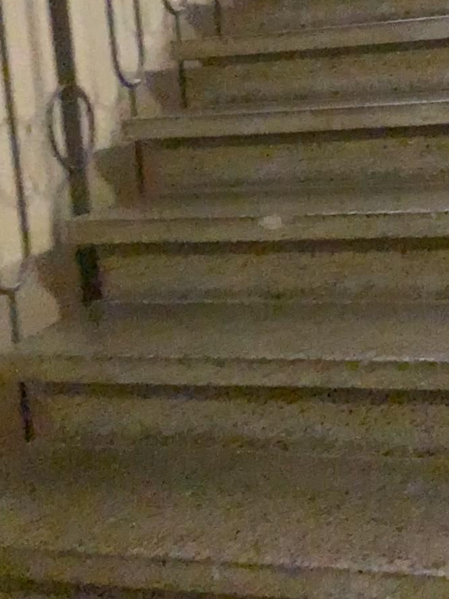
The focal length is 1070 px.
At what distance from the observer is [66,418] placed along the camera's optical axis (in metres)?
1.82

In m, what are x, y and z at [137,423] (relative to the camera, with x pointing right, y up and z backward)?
(-0.14, -0.20, -1.79)

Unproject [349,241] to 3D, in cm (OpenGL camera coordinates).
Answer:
(23, 11, -195)

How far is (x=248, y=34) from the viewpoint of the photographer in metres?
2.63

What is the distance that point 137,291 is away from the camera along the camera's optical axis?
2.01 metres

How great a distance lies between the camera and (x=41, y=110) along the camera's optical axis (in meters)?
2.23

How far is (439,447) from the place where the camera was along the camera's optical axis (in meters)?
1.61

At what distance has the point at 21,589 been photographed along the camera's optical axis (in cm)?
156

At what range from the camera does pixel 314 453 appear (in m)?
1.65

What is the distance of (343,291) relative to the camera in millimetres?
1886

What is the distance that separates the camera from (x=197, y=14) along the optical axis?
9.10ft

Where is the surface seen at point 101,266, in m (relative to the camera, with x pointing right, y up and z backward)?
(-0.24, 0.06, -2.09)
